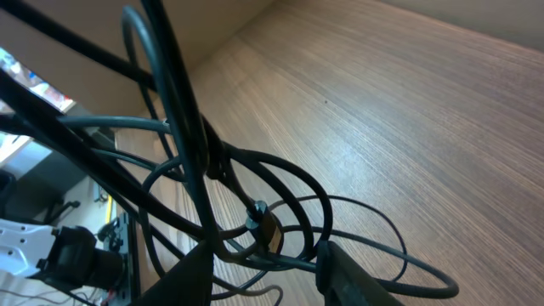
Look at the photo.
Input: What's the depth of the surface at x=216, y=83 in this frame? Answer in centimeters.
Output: 76.5 cm
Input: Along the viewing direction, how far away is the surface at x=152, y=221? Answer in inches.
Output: 23.0 in
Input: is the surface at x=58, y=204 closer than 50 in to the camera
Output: no
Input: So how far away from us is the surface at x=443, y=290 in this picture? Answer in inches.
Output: 11.6 in
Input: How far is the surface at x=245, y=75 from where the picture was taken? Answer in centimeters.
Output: 71.9 cm
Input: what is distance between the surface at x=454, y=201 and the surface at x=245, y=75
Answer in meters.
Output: 0.547 m
